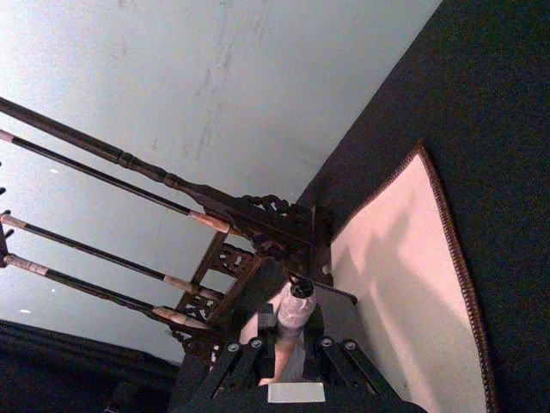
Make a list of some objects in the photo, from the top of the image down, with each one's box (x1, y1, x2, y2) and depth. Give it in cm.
dark wooden brush rack: [0, 98, 332, 365]; 30.0 cm
white felt mat: [332, 151, 486, 412]; 23.0 cm

